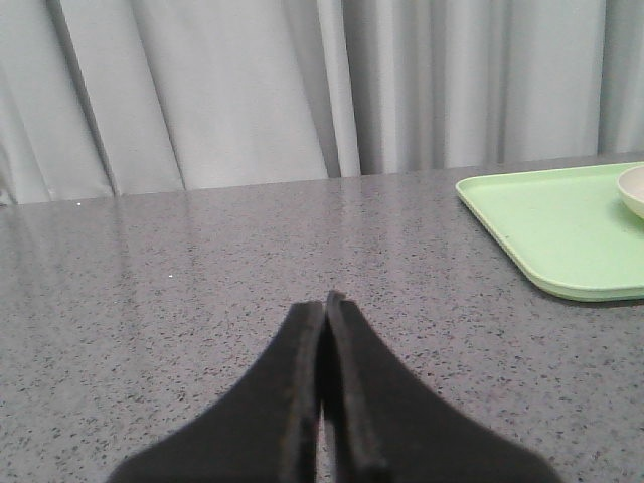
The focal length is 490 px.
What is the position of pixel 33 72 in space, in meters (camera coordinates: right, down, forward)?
(-0.348, -0.176, 0.599)

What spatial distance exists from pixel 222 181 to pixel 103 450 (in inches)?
18.19

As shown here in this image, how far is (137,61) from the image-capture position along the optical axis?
0.60 m

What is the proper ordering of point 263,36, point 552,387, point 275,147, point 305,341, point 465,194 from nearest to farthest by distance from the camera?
point 305,341, point 552,387, point 465,194, point 263,36, point 275,147

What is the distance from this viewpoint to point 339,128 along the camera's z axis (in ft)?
2.05

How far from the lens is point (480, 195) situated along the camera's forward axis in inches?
20.38

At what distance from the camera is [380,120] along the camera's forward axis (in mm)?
638

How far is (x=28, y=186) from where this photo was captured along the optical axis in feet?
2.18

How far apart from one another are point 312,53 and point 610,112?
389mm

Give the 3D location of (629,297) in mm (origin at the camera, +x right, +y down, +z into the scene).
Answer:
(184, 47, 299)

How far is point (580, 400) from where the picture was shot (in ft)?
0.75

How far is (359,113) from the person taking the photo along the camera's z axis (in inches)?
25.23

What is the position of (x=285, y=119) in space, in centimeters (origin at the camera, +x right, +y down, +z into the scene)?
(-4.8, -12.7, 62.7)

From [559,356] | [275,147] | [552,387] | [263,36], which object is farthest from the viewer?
[275,147]

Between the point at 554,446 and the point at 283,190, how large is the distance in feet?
1.52

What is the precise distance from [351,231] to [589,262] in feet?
0.64

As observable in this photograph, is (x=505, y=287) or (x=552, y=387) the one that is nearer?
(x=552, y=387)

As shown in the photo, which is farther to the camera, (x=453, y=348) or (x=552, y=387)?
(x=453, y=348)

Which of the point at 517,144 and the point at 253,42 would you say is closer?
the point at 253,42

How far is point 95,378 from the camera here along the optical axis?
11.10 inches

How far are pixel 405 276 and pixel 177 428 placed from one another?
0.625 ft

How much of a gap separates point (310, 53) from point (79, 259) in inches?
13.83

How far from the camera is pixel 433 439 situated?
6.0 cm
